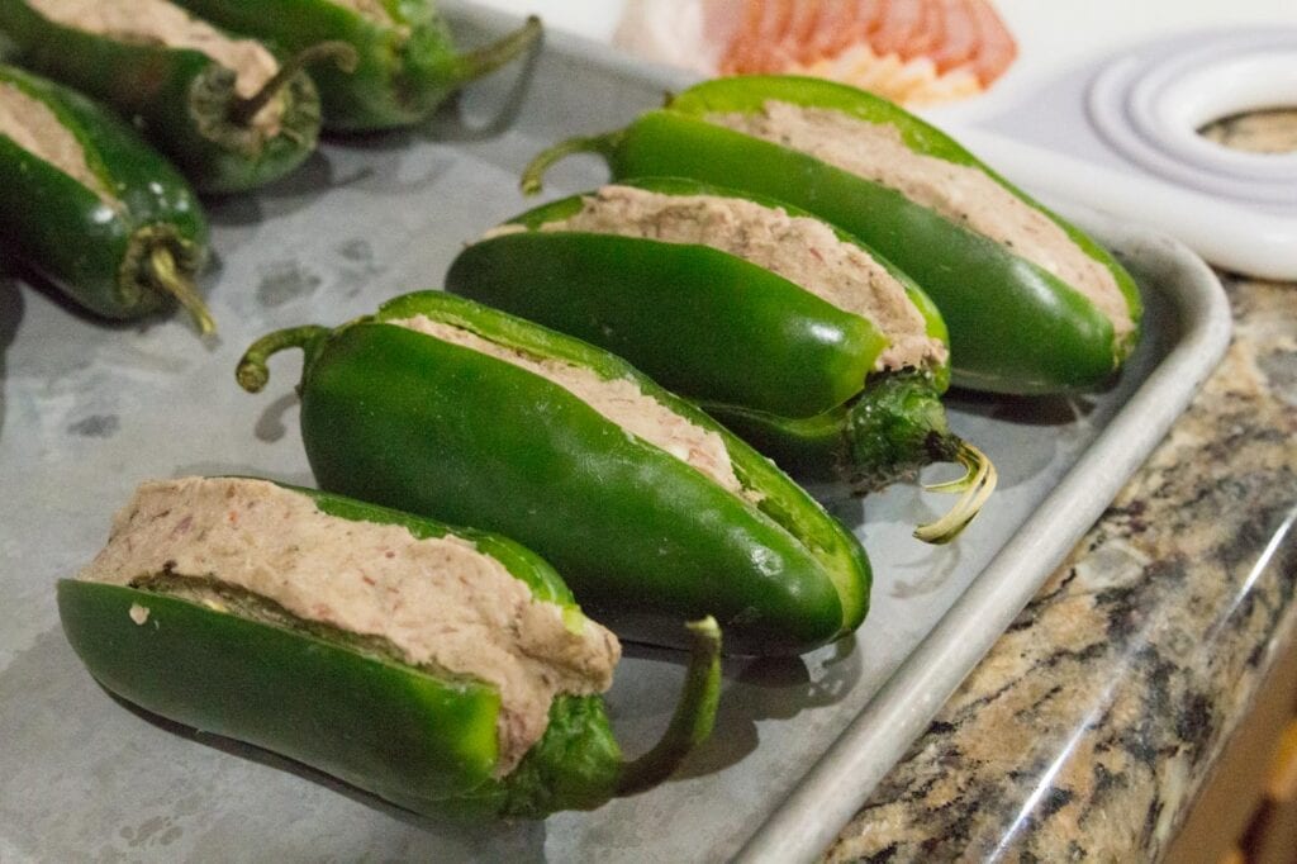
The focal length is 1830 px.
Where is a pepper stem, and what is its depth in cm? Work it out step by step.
Position in the image: (685, 713)
Opposite edges: (632, 794), (720, 628)
Apparent size = √((720 - 632)² + (794 - 628)²) = 188 px
Actual size ≈ 2.3 cm
Depth = focal length × actual size / apparent size = 1830 × 2.3 / 188 = 22.4 cm
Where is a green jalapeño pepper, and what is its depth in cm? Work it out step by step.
Position in the image: (370, 649)
Opposite edges: (63, 582), (697, 743)
Apparent size = √((697 - 63)² + (743 - 582)²) = 654 px
Actual size ≈ 8.6 cm
Depth = focal length × actual size / apparent size = 1830 × 8.6 / 654 = 24.1 cm
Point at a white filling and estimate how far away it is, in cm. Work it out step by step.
Position in the image: (367, 590)
Opposite edges: (129, 504), (608, 677)
Apparent size = √((608 - 129)² + (677 - 504)²) = 509 px
Actual size ≈ 6.8 cm
Depth = focal length × actual size / apparent size = 1830 × 6.8 / 509 = 24.4 cm
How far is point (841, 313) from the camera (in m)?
0.279
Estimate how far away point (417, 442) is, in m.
0.267
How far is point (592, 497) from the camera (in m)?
0.257
